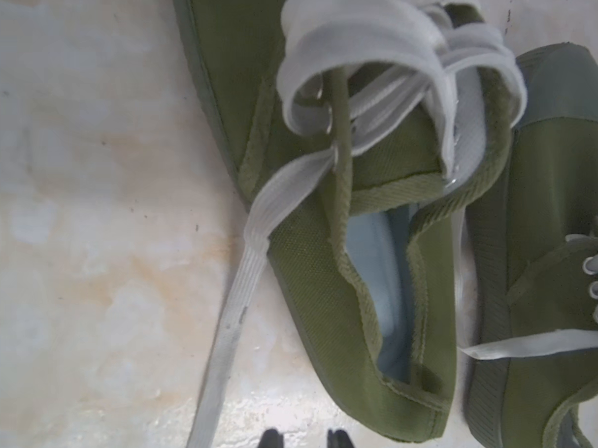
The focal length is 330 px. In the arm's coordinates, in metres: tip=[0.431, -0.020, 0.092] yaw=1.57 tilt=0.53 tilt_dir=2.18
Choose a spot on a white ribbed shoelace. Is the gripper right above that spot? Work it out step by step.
White ribbed shoelace: pixel (430, 47)
Spot straight below the gripper: (225, 333)
Gap right in the picture ≈ 0.035 m
Gap up in the picture ≈ 0.100 m
Picture right, in the arm's axes = (cos(yaw), sin(yaw)) = (cos(1.57), sin(1.57)) = (0.001, 1.000)
Picture up, in the arm's axes = (-sin(yaw), cos(yaw)) = (-1.000, 0.001)
Move = gap right × picture right + gap up × picture up = 0.035 × (0.001, 1.000) + 0.100 × (-1.000, 0.001) = (-0.100, 0.035) m
Target = tip + move = (0.431, -0.020) + (-0.100, 0.035) = (0.331, 0.015) m
Length of the move = √((-0.100)² + 0.035²) = 0.106 m
Lined up (within 0.02 m)? 0.106 ≥ 0.02, so no
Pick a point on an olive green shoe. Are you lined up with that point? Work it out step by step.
Olive green shoe: pixel (572, 297)
Spot straight below the gripper: (225, 333)
Gap right in the picture ≈ 0.165 m
Gap up in the picture ≈ 0.014 m
Picture right, in the arm's axes = (cos(yaw), sin(yaw)) = (cos(1.57), sin(1.57)) = (0.001, 1.000)
Picture up, in the arm's axes = (-sin(yaw), cos(yaw)) = (-1.000, 0.001)
Move = gap right × picture right + gap up × picture up = 0.165 × (0.001, 1.000) + 0.014 × (-1.000, 0.001) = (-0.014, 0.165) m
Target = tip + move = (0.431, -0.020) + (-0.014, 0.165) = (0.417, 0.145) m
Length of the move = √((-0.014)² + 0.165²) = 0.166 m
Lined up (within 0.02 m)? 0.166 ≥ 0.02, so no
